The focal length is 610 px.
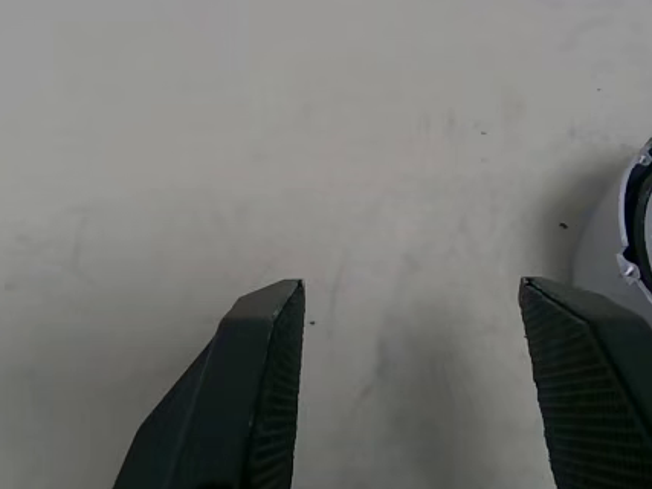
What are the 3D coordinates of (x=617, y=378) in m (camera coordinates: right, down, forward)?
(0.032, 0.015, 0.065)

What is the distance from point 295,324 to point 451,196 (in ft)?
0.26

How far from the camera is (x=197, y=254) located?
142 millimetres

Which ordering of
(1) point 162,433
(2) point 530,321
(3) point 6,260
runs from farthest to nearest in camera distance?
(3) point 6,260, (2) point 530,321, (1) point 162,433

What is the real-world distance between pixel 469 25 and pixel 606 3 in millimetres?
52

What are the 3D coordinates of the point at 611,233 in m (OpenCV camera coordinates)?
(0.061, -0.002, 0.127)

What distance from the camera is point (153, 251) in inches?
5.59

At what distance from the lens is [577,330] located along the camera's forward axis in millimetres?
76

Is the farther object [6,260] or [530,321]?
[6,260]

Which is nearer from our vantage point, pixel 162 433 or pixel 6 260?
pixel 162 433

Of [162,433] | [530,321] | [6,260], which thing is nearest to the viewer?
[162,433]

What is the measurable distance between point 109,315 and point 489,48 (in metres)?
0.14

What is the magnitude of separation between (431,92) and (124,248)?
0.319ft

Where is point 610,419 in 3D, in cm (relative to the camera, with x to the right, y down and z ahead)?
(3.2, 2.0, 6.7)

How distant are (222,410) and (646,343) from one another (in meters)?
0.05

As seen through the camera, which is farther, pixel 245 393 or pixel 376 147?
pixel 376 147

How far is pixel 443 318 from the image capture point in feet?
0.44

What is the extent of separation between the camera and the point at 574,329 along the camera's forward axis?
77 mm

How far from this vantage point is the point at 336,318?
134 mm

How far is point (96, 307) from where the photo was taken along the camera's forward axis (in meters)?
0.13

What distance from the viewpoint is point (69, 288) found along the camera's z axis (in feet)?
0.45

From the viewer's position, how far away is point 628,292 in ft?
0.39

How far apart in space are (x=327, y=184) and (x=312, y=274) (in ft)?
0.09
